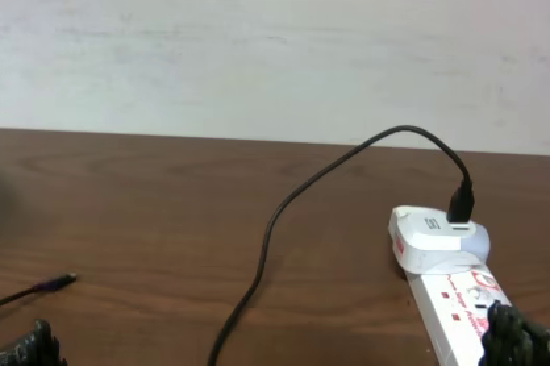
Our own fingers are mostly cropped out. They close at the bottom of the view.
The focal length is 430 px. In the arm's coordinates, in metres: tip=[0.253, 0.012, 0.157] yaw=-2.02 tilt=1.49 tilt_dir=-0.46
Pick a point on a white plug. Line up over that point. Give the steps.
White plug: at (440, 248)
Going straight down, the gripper lands: below the picture
Error right in the picture ≈ 0.139 m
Error up in the picture ≈ 0.201 m
Picture right, in the arm's axes = (cos(yaw), sin(yaw)) = (cos(-2.02), sin(-2.02)) = (-0.434, -0.901)
Picture up, in the arm's axes = (-sin(yaw), cos(yaw)) = (0.901, -0.434)
Move = error right × picture right + error up × picture up = 0.139 × (-0.434, -0.901) + 0.201 × (0.901, -0.434) = (0.121, -0.212) m
New position = tip + move = (0.253, 0.012) + (0.121, -0.212) = (0.374, -0.200) m
Distance to move = √(0.121² + (-0.212)²) = 0.244 m
Lined up to begin with (within 0.02 m)? 0.244 ≥ 0.02, so no
